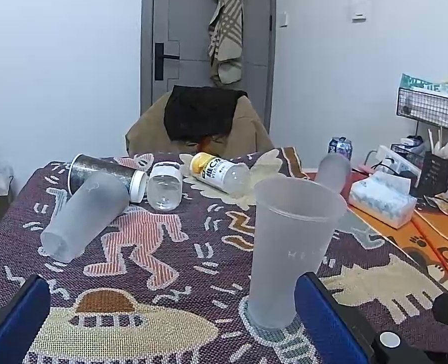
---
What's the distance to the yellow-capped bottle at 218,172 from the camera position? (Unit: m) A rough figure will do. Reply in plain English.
The yellow-capped bottle at 218,172 sits 0.6 m from the camera.
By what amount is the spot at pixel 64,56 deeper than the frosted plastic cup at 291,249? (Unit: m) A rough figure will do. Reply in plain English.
In this image, the spot at pixel 64,56 is behind the frosted plastic cup at 291,249 by roughly 1.3 m.
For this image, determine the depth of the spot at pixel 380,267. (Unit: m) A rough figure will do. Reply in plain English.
The spot at pixel 380,267 is at a depth of 0.4 m.
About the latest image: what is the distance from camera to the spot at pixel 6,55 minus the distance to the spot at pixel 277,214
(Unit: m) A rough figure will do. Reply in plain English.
Relative to the camera, the spot at pixel 6,55 is deeper than the spot at pixel 277,214 by 1.2 m.
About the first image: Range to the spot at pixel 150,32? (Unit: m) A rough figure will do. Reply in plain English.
The spot at pixel 150,32 is at a depth of 1.7 m.
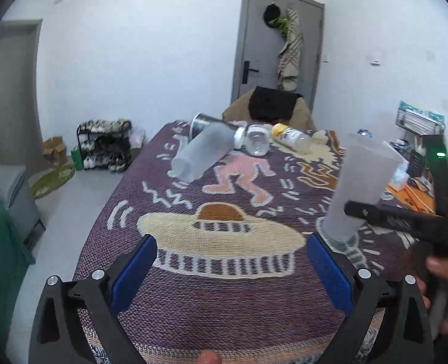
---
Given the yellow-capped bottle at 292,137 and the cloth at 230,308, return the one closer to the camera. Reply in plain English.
Between the yellow-capped bottle at 292,137 and the cloth at 230,308, the lens is nearest to the cloth.
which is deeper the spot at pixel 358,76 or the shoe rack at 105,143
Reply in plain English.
Between the spot at pixel 358,76 and the shoe rack at 105,143, the object deeper in the scene is the shoe rack at 105,143.
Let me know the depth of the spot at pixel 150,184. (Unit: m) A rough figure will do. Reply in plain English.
Looking through the camera, the spot at pixel 150,184 is about 0.3 m away.
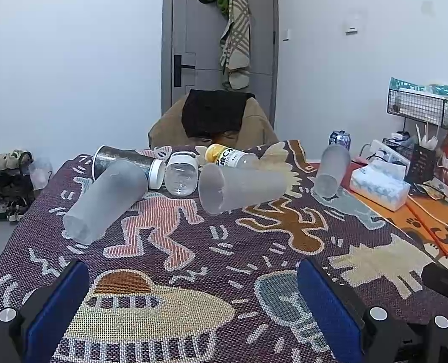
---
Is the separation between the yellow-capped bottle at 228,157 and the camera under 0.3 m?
no
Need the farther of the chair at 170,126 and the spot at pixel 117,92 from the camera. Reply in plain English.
Comparing the chair at 170,126 with the spot at pixel 117,92, the object at greater depth is the spot at pixel 117,92.
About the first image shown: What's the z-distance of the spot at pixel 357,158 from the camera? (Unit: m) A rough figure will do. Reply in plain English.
The spot at pixel 357,158 lies at roughly 1.3 m from the camera.
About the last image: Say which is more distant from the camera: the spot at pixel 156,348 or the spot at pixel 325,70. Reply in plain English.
Between the spot at pixel 156,348 and the spot at pixel 325,70, the object deeper in the scene is the spot at pixel 325,70.
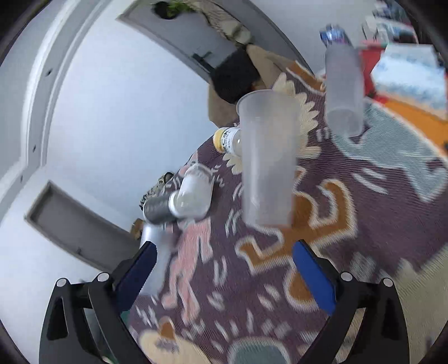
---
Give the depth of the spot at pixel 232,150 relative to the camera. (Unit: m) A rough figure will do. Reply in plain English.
The camera sees the spot at pixel 232,150 at a depth of 0.3 m.
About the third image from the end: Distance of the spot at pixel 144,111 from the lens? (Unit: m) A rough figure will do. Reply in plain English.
The scene depth at the spot at pixel 144,111 is 1.7 m.
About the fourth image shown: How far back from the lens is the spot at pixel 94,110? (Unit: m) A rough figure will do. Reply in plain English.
The z-distance from the camera to the spot at pixel 94,110 is 1.3 m.
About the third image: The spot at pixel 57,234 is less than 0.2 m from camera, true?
no
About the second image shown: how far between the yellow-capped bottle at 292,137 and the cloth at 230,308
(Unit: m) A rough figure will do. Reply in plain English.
The straight-line distance between the yellow-capped bottle at 292,137 and the cloth at 230,308 is 0.5 m.
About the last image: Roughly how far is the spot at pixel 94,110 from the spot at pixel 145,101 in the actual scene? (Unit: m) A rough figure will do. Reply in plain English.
The Euclidean distance from the spot at pixel 94,110 to the spot at pixel 145,101 measures 0.6 m.
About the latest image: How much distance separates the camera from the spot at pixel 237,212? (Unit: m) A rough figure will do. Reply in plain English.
The range from the camera to the spot at pixel 237,212 is 0.3 m.
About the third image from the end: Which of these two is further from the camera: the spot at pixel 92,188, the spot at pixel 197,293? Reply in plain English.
Between the spot at pixel 92,188 and the spot at pixel 197,293, the one lying at greater depth is the spot at pixel 92,188.
